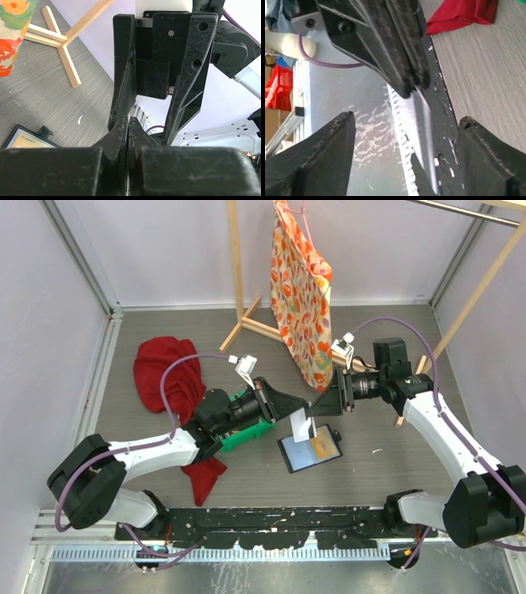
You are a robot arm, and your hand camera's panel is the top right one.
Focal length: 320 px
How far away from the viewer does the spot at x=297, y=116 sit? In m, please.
0.903 meters.

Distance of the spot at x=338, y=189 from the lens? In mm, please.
121 millimeters.

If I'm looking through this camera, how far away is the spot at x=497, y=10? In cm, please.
41.2 centimeters.

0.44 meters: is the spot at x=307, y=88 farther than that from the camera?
Yep.

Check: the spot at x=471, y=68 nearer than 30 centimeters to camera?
Nope.

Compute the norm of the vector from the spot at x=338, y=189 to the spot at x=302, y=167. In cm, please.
3.8 centimeters.

